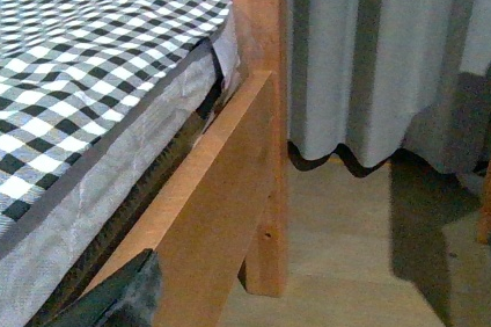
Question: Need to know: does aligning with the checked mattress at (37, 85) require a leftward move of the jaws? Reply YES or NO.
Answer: YES

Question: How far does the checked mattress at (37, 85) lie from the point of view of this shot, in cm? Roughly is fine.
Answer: 26

